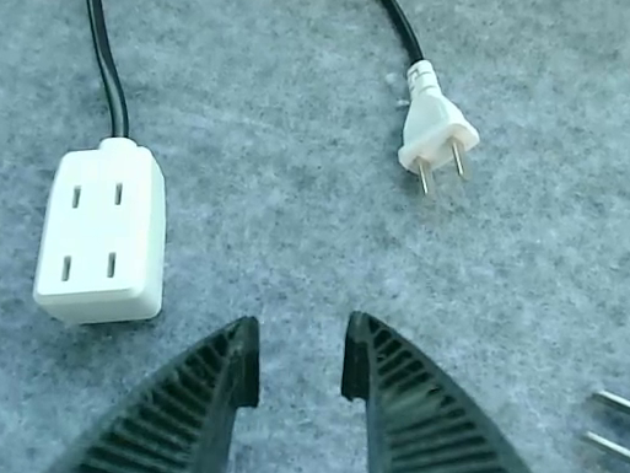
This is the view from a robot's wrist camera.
(1) Depth check: which is nearer the camera, pixel (x=194, y=334) or pixel (x=95, y=12)?
Solution: Pixel (x=194, y=334) is nearer.
(2) which is deeper pixel (x=74, y=43) or the outlet socket at pixel (x=100, y=234)
Solution: Pixel (x=74, y=43) is the more distant one.
(3) Tell me the distance between the camera and pixel (x=529, y=375). I need it in centimetres.
Solution: Roughly 16.1 cm.
(4) what is distance of pixel (x=173, y=437) to the camera
I need it in centimetres.
Solution: Close to 8.9 cm.
(5) What distance is pixel (x=607, y=199) from the camera at, in centimetres?
Solution: I'd say 18.4 cm.
(6) Tell me how far into the scene pixel (x=480, y=307) sits, measured from the camera. I need it in centimetres.
Solution: I'd estimate 16.8 cm.
